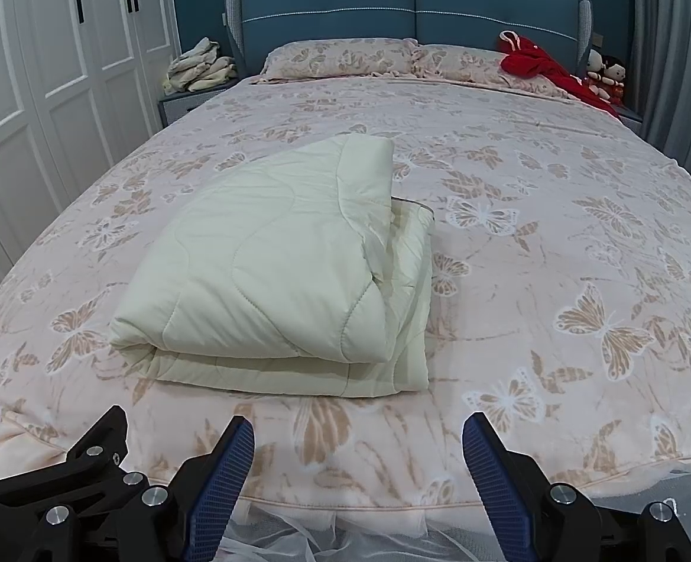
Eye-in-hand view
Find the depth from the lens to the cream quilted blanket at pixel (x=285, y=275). 239mm.
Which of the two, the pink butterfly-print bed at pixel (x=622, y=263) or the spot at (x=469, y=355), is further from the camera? The pink butterfly-print bed at pixel (x=622, y=263).
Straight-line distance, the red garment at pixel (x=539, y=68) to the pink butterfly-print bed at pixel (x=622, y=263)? 1372mm.
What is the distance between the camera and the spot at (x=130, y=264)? 463mm.
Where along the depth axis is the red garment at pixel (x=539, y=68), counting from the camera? 1287mm.
